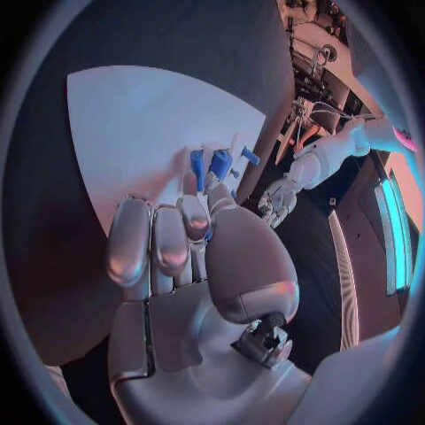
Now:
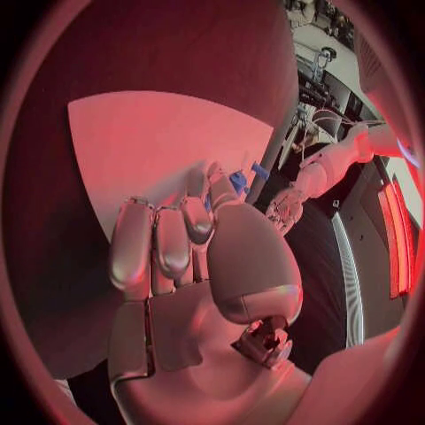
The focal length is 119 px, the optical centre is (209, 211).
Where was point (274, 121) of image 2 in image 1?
[266, 109]
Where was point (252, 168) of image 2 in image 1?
[243, 153]
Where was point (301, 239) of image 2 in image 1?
[296, 234]
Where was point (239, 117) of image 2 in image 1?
[227, 97]
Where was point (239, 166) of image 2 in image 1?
[229, 148]
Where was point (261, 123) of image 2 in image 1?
[253, 108]
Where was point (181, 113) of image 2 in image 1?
[166, 87]
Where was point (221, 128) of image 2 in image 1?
[208, 106]
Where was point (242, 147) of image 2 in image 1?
[231, 129]
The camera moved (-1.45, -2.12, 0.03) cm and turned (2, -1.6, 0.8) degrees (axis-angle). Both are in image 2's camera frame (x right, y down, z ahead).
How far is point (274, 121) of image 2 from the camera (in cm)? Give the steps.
Same point in image 1: (266, 109)
Lens distortion: too large to triangulate
Estimated depth ~ 26.8 cm
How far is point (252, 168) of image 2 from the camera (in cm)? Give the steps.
Same point in image 1: (243, 153)
Lens distortion: too large to triangulate
Estimated depth ~ 26.1 cm
